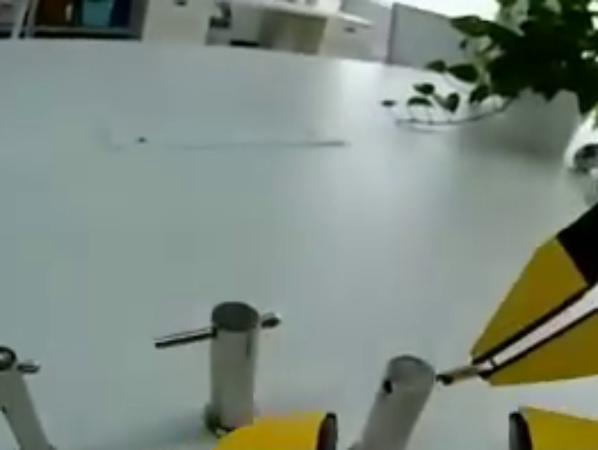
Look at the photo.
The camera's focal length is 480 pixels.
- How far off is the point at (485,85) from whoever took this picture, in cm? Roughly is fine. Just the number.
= 74
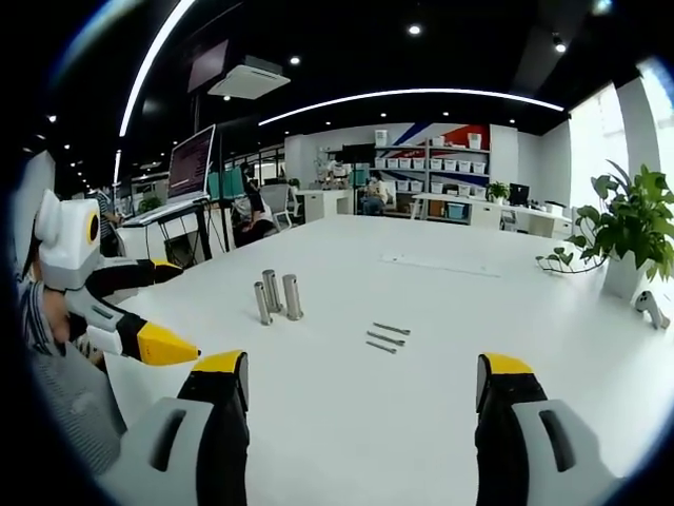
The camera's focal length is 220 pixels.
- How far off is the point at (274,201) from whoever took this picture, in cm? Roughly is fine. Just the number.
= 259
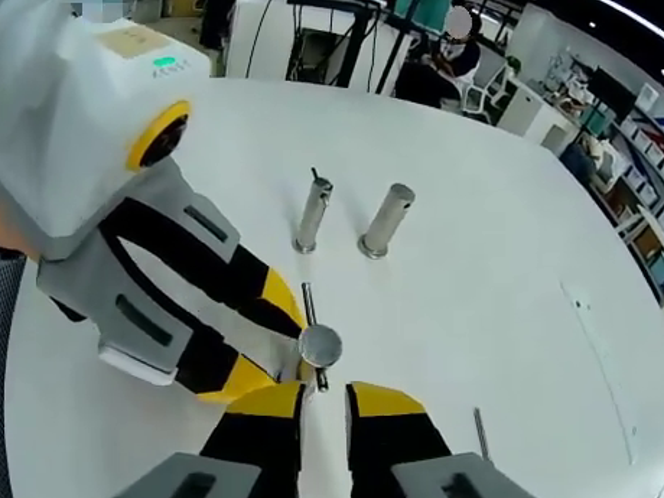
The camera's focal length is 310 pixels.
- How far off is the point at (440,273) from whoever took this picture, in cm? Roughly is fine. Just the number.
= 26
